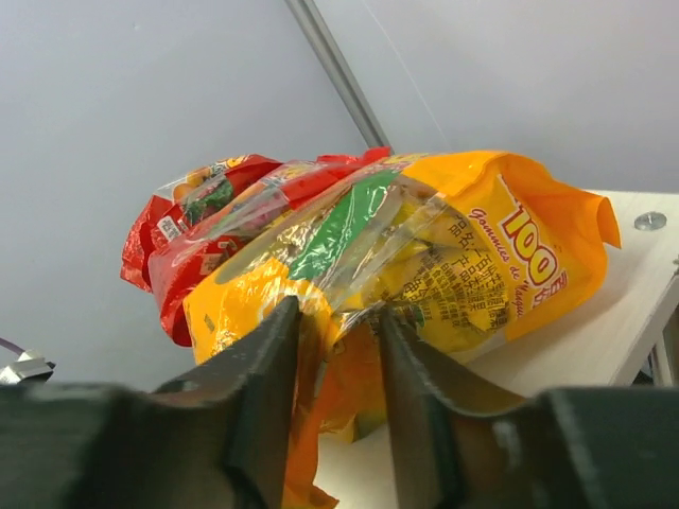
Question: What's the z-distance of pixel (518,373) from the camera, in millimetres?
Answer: 162 millimetres

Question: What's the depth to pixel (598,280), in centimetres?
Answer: 15.9 centimetres

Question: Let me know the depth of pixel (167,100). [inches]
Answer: 24.4 inches

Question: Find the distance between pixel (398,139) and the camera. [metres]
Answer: 0.676 metres

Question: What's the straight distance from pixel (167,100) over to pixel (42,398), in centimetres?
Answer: 68.1 centimetres

